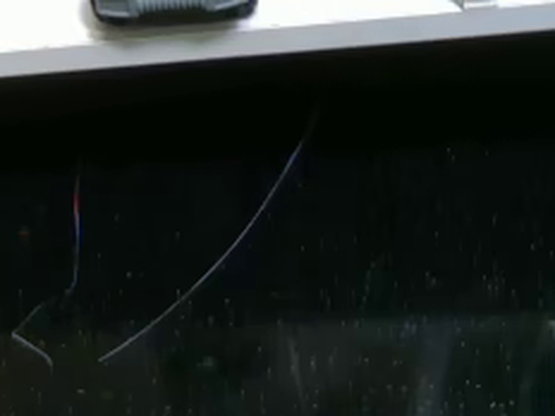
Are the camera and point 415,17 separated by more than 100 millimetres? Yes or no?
yes
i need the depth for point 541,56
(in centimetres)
45.7 centimetres
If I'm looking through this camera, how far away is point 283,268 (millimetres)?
330 millimetres
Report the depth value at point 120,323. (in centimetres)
30.5 centimetres
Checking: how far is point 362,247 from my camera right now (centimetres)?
34.0 centimetres
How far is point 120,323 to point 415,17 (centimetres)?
16.0 centimetres
